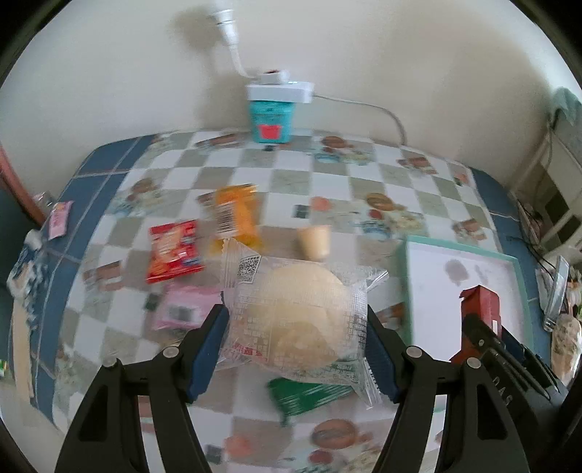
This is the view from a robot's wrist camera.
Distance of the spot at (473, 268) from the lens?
Around 281 millimeters.
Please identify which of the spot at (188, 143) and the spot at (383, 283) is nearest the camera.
The spot at (383, 283).
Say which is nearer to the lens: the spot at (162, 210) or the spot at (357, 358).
The spot at (357, 358).
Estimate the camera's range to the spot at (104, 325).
Around 217 millimeters.
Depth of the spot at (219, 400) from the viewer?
Around 193 millimeters.
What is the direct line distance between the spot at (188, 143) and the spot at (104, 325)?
Around 390 millimeters.
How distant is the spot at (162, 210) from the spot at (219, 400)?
Around 289 millimeters.
